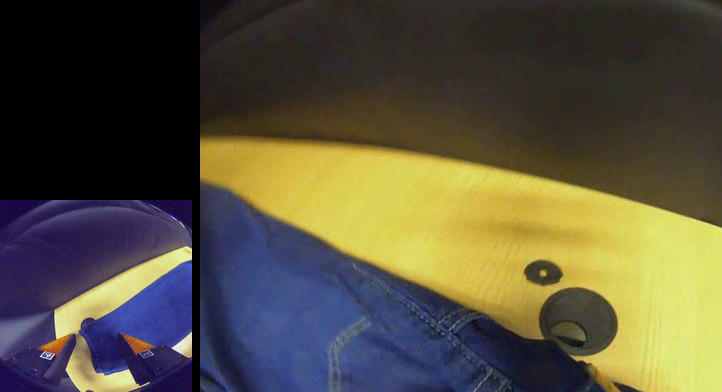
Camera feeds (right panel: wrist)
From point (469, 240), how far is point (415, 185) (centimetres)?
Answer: 10.5 centimetres
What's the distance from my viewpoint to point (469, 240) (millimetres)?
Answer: 297 millimetres
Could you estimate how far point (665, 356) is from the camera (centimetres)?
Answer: 18.4 centimetres
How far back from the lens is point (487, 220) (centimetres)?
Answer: 30.8 centimetres
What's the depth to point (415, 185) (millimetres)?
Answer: 359 millimetres
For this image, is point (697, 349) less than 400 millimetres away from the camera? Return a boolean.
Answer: True
